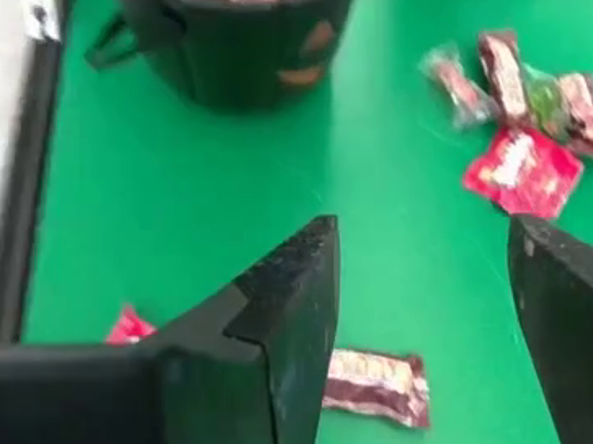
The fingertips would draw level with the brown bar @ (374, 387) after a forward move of 0.139 meters.
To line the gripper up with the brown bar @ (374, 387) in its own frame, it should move 0.008 meters to the left and 0.173 meters down.
